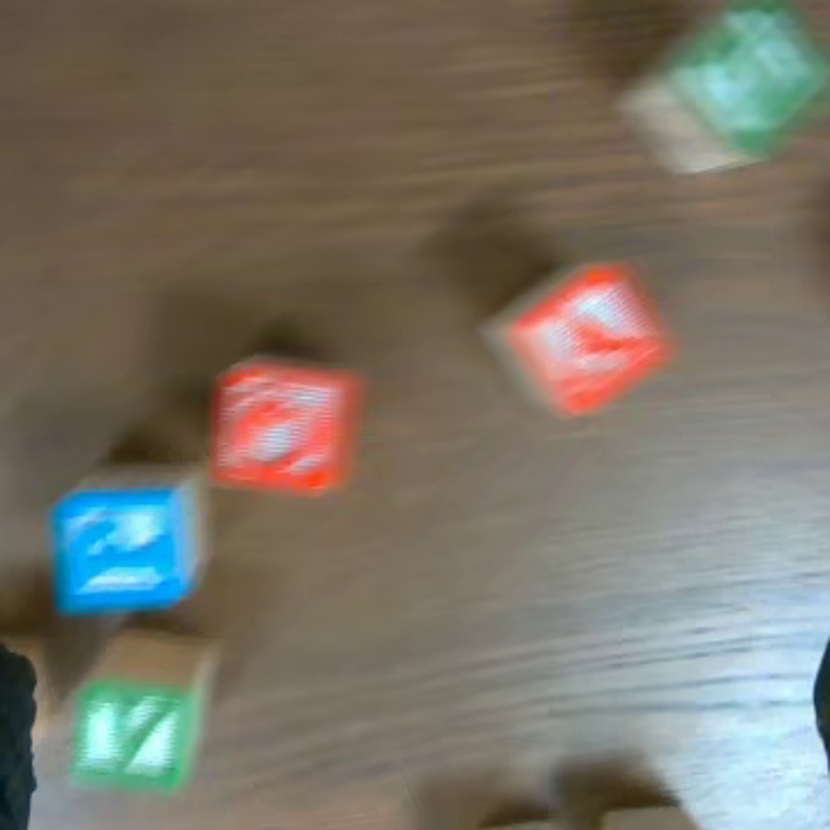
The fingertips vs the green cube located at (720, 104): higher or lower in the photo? In the photo, the fingertips appear lower than the green cube located at (720, 104).
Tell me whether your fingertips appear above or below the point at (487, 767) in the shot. In the shot, the fingertips are above the point at (487, 767).
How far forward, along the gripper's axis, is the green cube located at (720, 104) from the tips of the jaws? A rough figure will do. About 14cm, forward only.
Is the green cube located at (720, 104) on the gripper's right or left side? Hmm, right.
